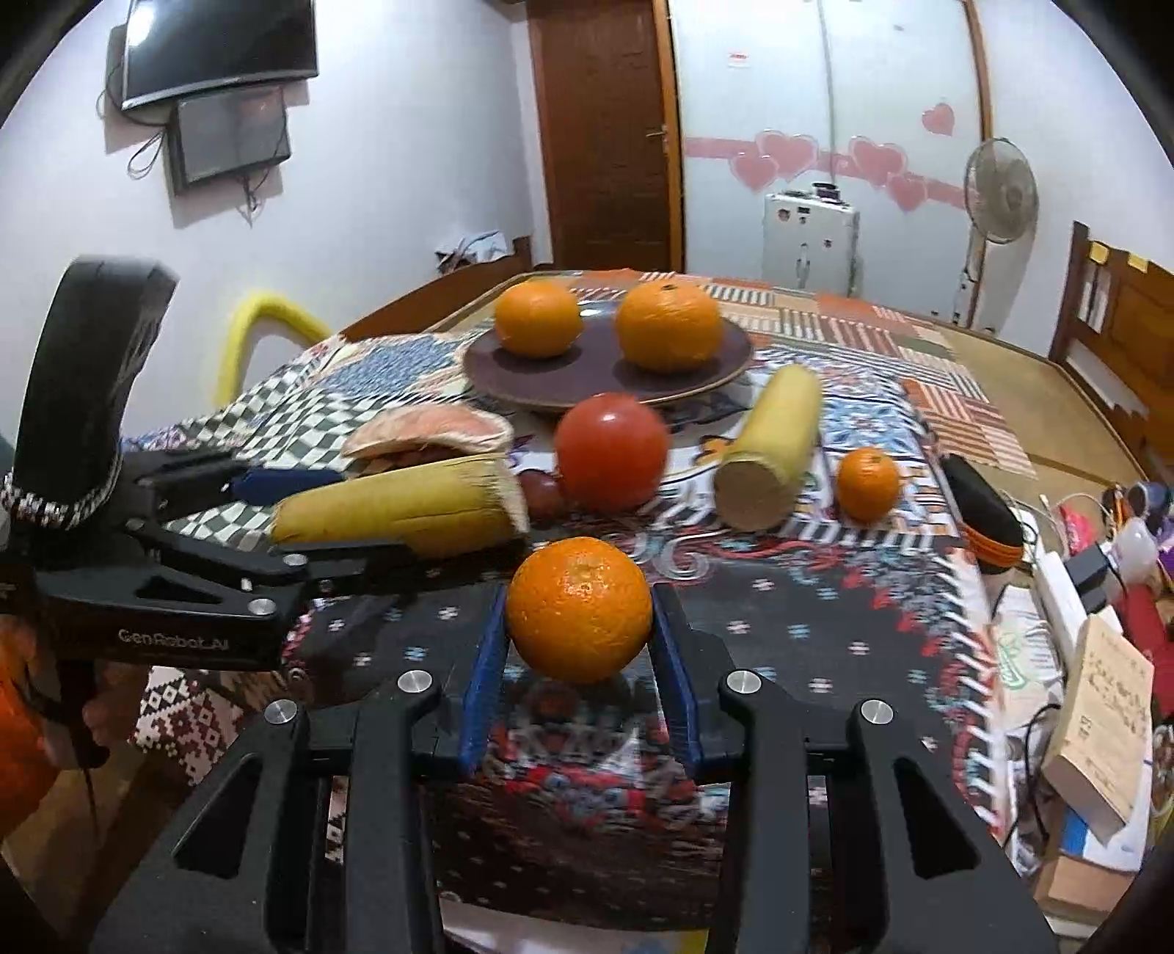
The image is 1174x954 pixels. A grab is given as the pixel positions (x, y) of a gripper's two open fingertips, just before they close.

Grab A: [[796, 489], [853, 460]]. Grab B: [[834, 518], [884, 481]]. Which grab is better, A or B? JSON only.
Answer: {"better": "B", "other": "slips"}

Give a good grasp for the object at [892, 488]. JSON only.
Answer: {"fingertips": [[820, 493], [904, 506]]}

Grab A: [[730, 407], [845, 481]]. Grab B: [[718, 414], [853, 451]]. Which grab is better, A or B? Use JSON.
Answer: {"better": "B", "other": "blocked"}

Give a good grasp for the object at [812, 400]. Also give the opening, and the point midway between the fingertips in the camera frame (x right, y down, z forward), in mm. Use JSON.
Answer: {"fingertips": [[726, 435], [831, 468]], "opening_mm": 57, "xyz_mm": [101, -18, 209]}

